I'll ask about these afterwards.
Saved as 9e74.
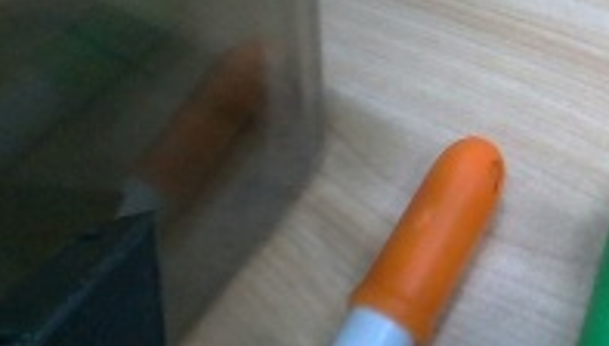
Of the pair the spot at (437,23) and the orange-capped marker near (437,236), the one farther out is the spot at (437,23).
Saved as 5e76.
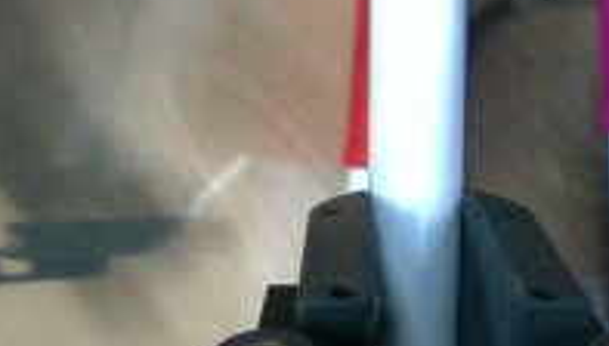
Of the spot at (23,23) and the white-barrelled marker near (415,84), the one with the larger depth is the spot at (23,23).
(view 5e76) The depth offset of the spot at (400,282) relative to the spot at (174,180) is -10 cm.
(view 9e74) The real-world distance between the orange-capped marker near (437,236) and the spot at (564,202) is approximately 4 cm.
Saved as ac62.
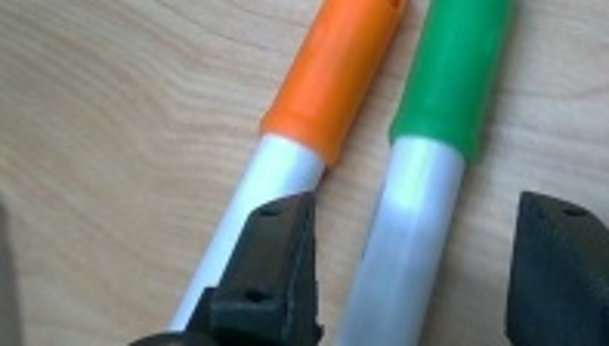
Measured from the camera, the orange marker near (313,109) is 14 cm away.
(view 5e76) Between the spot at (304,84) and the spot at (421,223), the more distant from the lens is the spot at (304,84).
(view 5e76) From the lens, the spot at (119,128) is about 20 cm away.
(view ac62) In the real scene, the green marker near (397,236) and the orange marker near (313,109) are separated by 3 cm, point to point.
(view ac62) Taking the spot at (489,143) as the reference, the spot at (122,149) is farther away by 3 cm.
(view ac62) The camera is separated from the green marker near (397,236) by 12 cm.
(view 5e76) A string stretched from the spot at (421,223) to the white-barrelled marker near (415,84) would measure 2 cm.
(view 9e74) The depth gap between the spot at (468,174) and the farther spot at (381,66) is 4 cm.
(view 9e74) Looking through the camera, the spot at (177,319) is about 15 cm away.
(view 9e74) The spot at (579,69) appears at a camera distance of 17 cm.
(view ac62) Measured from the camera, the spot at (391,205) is 12 cm away.
